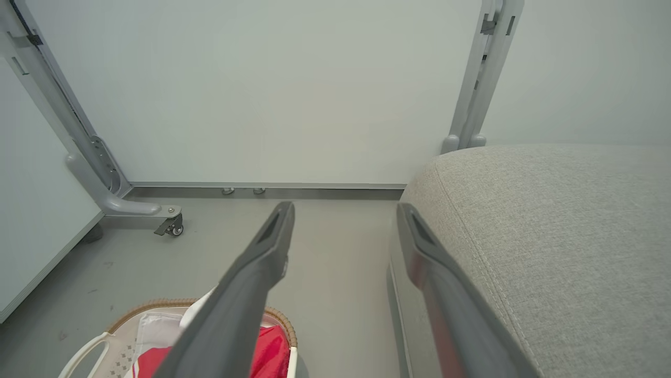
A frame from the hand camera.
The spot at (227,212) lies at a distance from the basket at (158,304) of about 40 centimeters.
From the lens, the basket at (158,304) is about 40 centimeters away.
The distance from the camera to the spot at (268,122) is 64 centimeters.
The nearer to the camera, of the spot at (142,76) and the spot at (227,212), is the spot at (142,76).
